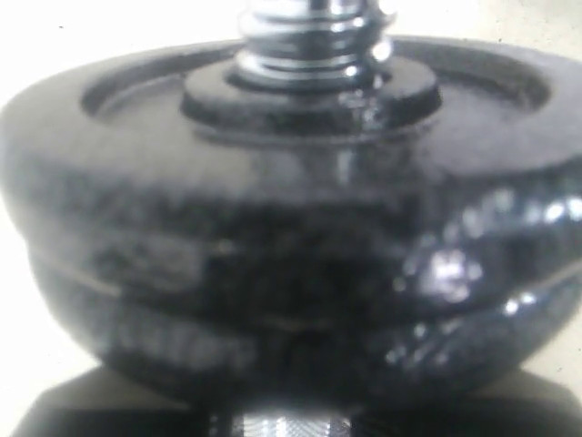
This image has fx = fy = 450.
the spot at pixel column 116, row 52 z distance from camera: 25.6 cm
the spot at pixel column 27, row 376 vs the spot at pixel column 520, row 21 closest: the spot at pixel column 520, row 21
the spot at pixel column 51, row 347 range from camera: 25.4 cm
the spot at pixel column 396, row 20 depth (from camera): 22.4 cm
